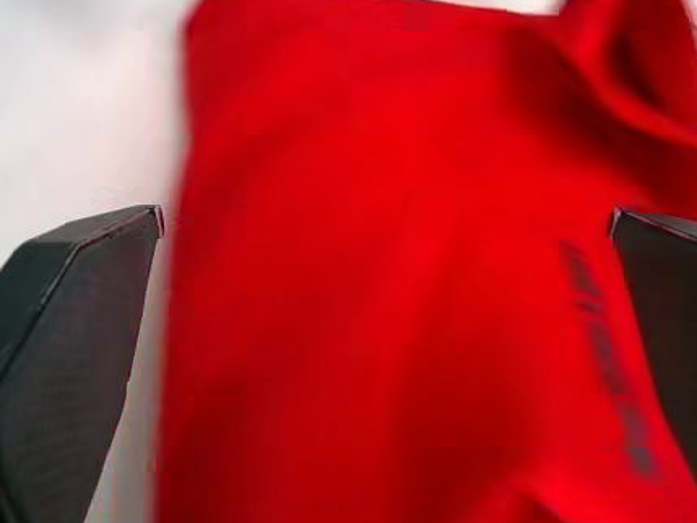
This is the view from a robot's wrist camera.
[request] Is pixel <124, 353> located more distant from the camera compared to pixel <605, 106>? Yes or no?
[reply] No
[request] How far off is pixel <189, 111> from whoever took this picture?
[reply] 185 millimeters
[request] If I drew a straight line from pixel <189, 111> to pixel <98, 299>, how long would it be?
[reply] 121 millimeters
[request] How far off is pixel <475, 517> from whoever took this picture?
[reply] 111 millimeters
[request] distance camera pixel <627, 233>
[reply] 97 millimeters
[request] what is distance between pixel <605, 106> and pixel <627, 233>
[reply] 115 millimeters
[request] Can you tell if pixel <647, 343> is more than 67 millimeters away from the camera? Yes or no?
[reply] Yes
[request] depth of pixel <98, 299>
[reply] 76 millimeters
